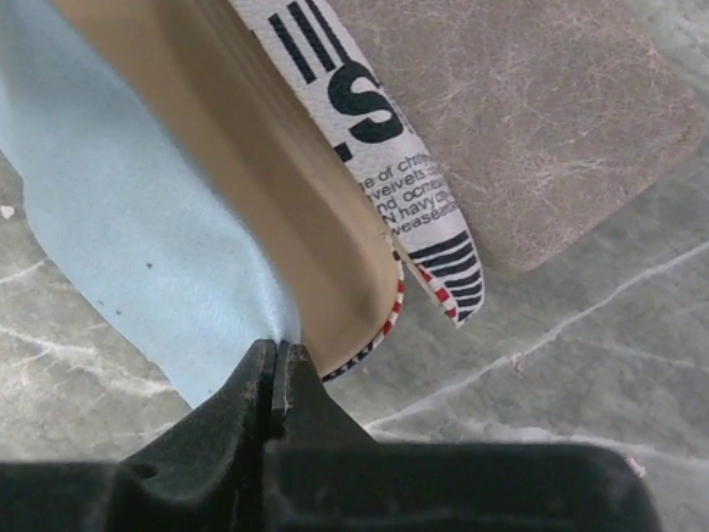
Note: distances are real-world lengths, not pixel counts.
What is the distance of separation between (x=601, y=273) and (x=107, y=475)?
0.623 ft

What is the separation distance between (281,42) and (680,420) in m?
0.170

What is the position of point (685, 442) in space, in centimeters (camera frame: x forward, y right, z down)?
(20.1, 10.3, 5.5)

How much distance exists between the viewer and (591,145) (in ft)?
0.537

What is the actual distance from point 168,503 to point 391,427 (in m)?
0.157

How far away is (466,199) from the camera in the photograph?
0.162 metres

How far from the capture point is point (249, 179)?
0.608 feet

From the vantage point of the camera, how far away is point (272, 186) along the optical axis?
0.184m

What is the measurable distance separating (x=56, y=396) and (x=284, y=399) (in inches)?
4.62

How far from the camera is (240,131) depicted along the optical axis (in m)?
0.184

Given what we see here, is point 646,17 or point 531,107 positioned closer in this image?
point 531,107

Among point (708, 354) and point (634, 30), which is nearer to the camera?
point (634, 30)

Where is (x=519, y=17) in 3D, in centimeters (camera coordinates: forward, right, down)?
(16.2, 4.1, -6.3)

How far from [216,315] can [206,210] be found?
0.028m

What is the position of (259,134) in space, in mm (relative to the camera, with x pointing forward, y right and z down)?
(183, -28, -39)

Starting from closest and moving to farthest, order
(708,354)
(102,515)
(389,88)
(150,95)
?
(102,515) < (389,88) < (150,95) < (708,354)

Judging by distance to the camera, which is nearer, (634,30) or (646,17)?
(634,30)

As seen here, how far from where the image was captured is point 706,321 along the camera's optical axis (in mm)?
202

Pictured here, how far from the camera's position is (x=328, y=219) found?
17.9cm

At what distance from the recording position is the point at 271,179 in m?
0.184

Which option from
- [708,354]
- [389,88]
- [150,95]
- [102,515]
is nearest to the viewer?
[102,515]

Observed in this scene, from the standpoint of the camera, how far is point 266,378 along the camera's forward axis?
114mm

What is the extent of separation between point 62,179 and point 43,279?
36 millimetres
